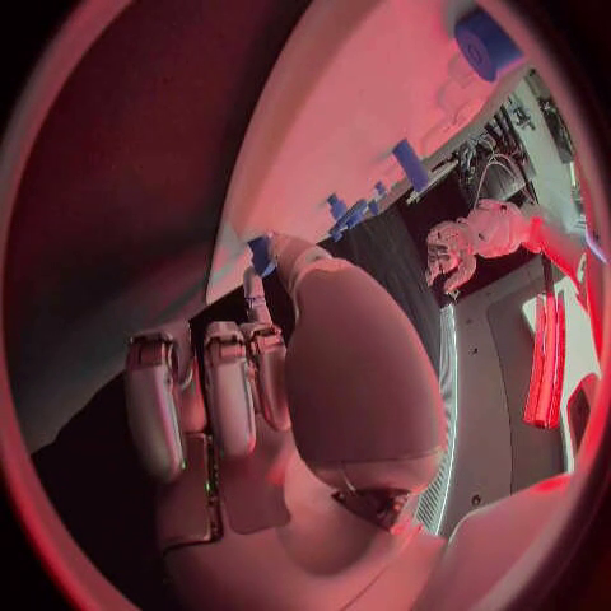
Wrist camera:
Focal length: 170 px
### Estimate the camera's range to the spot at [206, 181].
Around 0.065m.

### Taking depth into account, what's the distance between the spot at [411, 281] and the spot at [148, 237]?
Around 1.946m.

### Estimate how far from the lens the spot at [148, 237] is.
Around 0.062m.

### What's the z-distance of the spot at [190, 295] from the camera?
Around 0.147m.

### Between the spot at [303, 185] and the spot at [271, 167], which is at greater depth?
The spot at [303, 185].

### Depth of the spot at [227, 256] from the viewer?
Around 0.130m.

